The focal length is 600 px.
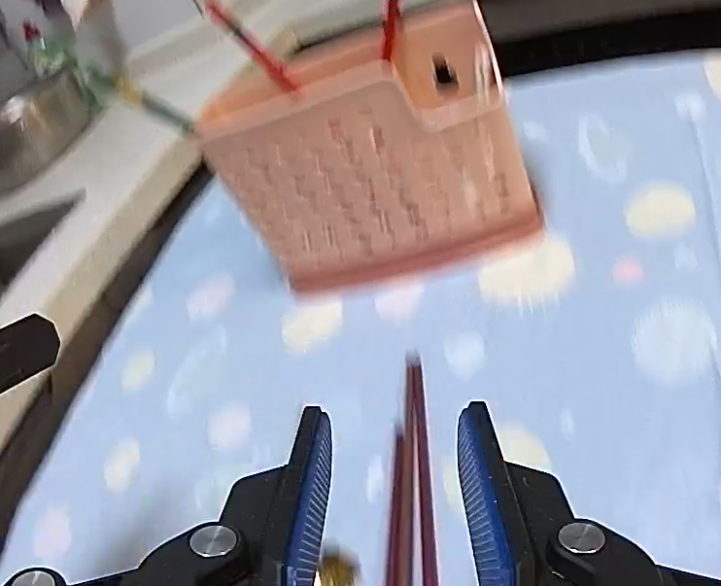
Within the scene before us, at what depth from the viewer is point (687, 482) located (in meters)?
0.227

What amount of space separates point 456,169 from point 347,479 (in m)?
0.185

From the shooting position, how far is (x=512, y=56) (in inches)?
30.65

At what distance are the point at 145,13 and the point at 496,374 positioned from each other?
35.00 inches

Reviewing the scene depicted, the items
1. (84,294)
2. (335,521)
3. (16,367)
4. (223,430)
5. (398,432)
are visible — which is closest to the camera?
(16,367)

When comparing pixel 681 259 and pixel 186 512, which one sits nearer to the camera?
pixel 681 259

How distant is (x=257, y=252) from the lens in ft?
1.644

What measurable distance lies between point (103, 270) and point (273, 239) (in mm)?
244

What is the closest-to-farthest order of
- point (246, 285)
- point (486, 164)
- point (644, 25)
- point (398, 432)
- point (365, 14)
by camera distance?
1. point (398, 432)
2. point (486, 164)
3. point (246, 285)
4. point (644, 25)
5. point (365, 14)

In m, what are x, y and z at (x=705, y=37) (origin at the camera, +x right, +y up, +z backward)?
(0.453, 0.337, -0.649)

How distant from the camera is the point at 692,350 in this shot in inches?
10.60

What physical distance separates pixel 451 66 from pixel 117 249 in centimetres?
37.9

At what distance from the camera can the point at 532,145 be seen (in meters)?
0.443

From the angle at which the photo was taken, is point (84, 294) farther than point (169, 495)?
Yes

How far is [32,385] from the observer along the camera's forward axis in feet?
1.559

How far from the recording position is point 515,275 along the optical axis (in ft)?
1.183

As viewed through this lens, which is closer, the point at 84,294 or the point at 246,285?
the point at 246,285

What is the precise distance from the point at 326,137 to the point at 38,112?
71.9 centimetres

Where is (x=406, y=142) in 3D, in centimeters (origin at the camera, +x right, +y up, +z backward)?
(2.6, 8.4, -33.1)

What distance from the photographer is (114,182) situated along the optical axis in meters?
0.641

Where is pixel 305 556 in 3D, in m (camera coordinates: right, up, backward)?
(-0.009, -0.041, -0.088)

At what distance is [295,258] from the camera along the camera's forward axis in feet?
1.346

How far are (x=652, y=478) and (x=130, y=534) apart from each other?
30.2 centimetres
